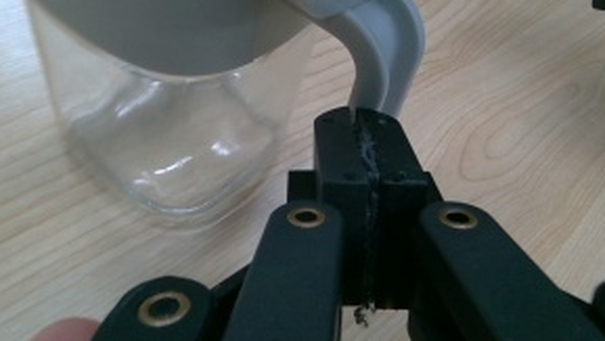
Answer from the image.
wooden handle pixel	no wooden handle in this image
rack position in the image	no rack in view
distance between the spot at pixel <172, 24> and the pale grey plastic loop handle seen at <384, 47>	51 mm
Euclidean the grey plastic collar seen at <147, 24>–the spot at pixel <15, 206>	82 mm
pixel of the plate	not visible
